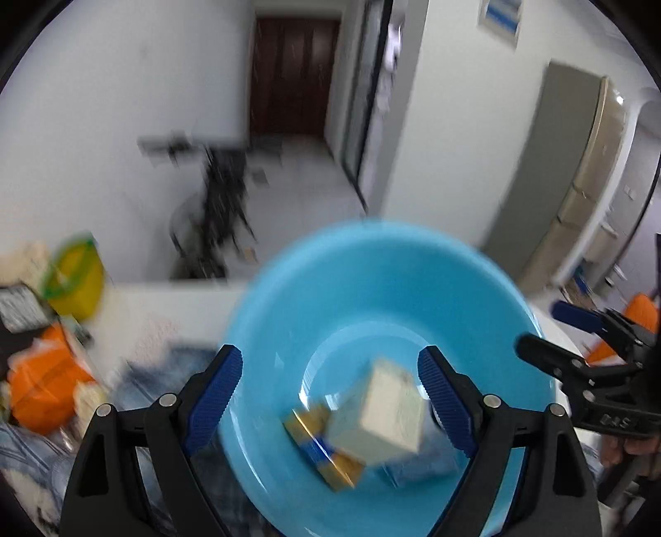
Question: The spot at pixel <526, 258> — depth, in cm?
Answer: 137 centimetres

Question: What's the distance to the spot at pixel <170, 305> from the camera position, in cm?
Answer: 33 centimetres

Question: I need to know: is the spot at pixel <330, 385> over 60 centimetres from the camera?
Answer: no

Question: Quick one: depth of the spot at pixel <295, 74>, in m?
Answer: 2.74 metres

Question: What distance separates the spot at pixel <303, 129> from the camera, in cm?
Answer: 342 centimetres

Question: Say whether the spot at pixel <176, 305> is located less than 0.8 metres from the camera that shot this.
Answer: yes

